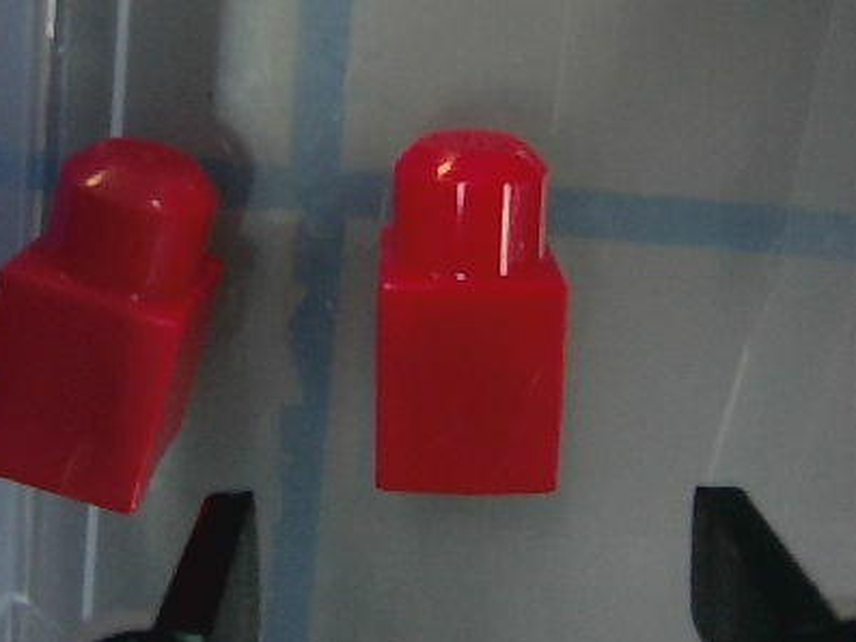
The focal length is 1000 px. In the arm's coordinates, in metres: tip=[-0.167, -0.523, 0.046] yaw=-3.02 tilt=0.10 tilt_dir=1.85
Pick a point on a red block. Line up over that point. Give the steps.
Red block: at (102, 306)
Going straight down, the gripper lands at: (468, 515)
Gap right in the image ~ -0.058 m
Gap up in the image ~ 0.037 m
Image right, in the arm's axes = (cos(yaw), sin(yaw)) = (cos(-3.02), sin(-3.02)) = (-0.993, -0.121)
Image up, in the arm's axes = (-sin(yaw), cos(yaw)) = (0.121, -0.993)
Move = gap right * image right + gap up * image up = -0.058 * (-0.993, -0.121) + 0.037 * (0.121, -0.993) = (0.062, -0.030) m
Target = tip + move = (-0.167, -0.523) + (0.062, -0.030) = (-0.105, -0.553) m
Distance to move = sqrt(0.062**2 + (-0.030)**2) = 0.069 m
Lined up before the move (within 0.02 m)? 0.069 >= 0.02, so no
